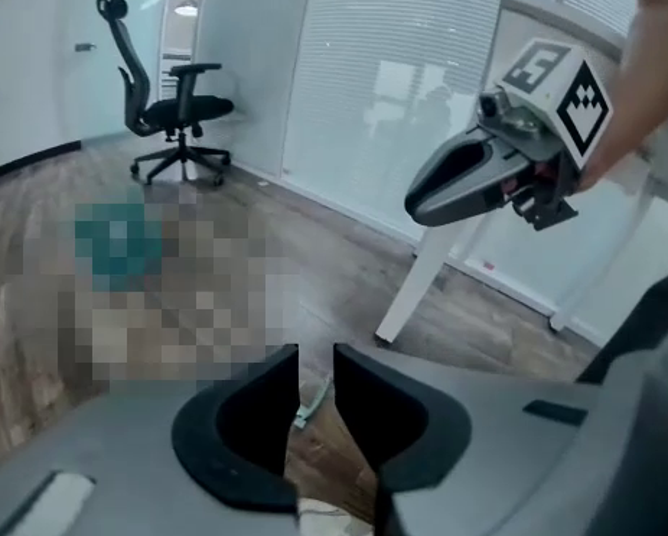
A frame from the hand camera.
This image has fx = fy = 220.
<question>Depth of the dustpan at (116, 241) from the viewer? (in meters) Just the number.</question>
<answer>0.59</answer>
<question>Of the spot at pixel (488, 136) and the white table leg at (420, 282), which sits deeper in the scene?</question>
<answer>white table leg at (420, 282)</answer>
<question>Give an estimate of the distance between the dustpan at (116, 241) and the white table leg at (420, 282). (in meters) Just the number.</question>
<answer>1.02</answer>
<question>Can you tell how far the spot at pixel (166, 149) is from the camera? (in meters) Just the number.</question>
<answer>1.02</answer>
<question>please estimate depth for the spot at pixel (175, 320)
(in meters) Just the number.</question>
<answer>0.49</answer>
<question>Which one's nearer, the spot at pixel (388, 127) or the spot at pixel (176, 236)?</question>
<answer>spot at pixel (176, 236)</answer>
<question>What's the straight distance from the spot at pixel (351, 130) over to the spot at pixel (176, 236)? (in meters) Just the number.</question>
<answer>0.90</answer>
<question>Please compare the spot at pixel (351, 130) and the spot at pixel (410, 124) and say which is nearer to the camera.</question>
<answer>spot at pixel (410, 124)</answer>
